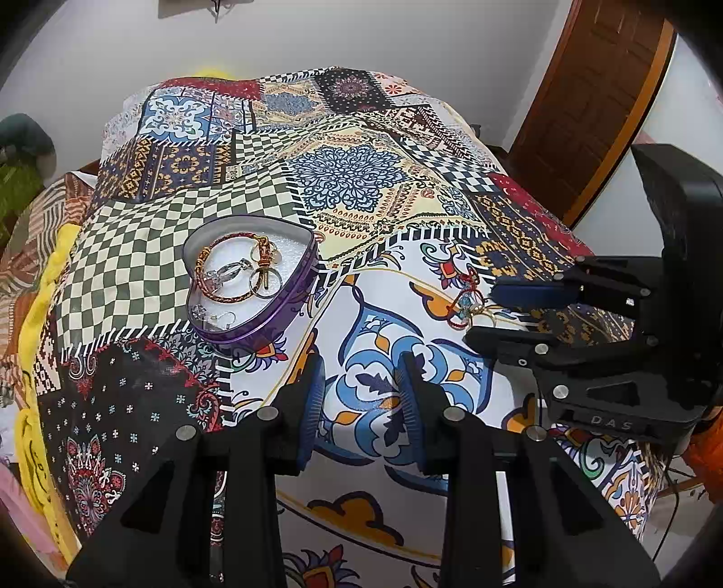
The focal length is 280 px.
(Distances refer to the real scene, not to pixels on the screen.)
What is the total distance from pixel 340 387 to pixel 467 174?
31.2 centimetres

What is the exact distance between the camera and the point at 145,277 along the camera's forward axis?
0.18 metres

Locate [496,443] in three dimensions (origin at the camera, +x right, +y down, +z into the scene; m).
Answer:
(0.036, 0.041, 0.061)

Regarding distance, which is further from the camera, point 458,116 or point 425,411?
point 458,116

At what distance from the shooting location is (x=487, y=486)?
45 mm

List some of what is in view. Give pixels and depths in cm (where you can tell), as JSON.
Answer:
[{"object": "yellow cloth", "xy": [34, 324]}, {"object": "purple heart-shaped tin", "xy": [266, 311], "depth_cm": 15.2}, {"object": "wooden door", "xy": [597, 91]}, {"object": "bracelet", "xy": [465, 294]}]

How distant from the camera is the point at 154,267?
0.19 metres

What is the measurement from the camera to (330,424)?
0.12 metres

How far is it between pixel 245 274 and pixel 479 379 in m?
0.16

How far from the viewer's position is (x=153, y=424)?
0.12 m

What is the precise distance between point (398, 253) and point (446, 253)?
4.0 centimetres

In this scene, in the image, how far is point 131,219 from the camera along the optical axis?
0.20m

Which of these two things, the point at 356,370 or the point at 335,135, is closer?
the point at 356,370

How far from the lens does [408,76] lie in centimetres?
114.5

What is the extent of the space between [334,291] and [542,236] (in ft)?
0.80

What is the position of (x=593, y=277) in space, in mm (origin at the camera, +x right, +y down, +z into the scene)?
(140, -8, 126)

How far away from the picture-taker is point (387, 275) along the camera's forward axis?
0.17 meters

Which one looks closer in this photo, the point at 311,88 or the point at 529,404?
the point at 529,404
